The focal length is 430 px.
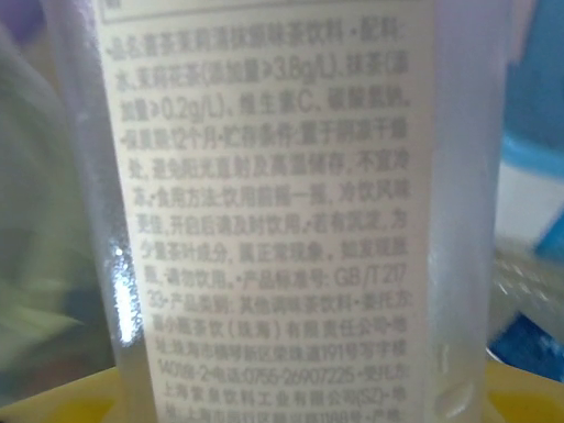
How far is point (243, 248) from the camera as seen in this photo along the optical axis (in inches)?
1.83

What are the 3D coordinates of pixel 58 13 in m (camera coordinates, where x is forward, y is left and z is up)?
(0.047, 0.024, 0.022)

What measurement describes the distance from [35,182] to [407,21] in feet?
0.678

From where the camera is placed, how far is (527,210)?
31.7cm

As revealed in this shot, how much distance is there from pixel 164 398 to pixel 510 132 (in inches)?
10.22

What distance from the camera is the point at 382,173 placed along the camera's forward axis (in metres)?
0.043

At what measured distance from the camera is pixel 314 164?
4.4cm

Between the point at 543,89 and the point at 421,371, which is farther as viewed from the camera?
the point at 543,89

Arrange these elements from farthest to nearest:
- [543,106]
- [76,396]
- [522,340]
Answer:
[522,340] > [543,106] > [76,396]

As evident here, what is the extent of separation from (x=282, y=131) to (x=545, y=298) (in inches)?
16.17

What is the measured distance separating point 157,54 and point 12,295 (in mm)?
215

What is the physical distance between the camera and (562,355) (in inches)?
11.81

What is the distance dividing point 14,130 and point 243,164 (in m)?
0.197

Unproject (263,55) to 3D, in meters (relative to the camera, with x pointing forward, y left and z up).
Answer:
(0.042, 0.002, 0.015)

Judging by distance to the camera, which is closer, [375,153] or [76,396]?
[375,153]

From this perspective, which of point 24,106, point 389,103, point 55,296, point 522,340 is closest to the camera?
point 389,103

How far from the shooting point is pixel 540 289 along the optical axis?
14.61 inches

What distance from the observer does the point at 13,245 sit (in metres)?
0.203

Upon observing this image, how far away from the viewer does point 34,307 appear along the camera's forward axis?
22.5 cm

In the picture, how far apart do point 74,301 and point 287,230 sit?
237 mm

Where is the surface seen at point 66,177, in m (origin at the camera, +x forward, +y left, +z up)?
(0.215, 0.107, 0.017)

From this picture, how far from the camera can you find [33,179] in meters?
0.202

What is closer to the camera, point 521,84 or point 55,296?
point 55,296
